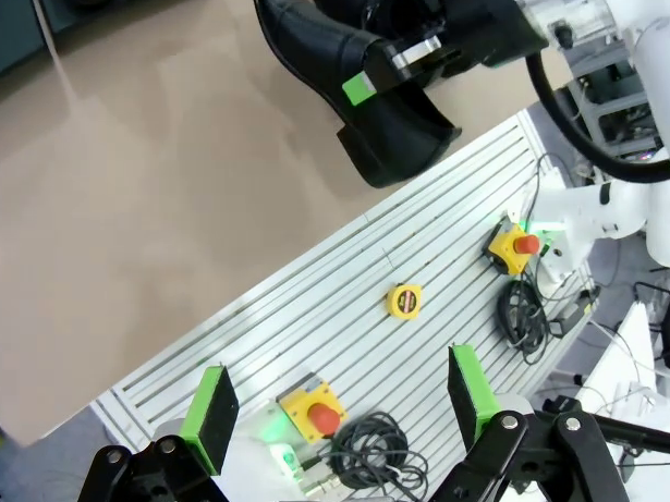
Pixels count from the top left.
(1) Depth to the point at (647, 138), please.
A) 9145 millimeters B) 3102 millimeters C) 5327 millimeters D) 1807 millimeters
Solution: D
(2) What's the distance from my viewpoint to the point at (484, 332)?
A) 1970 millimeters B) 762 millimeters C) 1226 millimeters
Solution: B
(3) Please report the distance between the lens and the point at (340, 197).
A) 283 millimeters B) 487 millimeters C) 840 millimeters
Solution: B
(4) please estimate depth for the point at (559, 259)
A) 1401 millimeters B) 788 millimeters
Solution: B
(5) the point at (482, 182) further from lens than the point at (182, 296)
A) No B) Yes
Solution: B
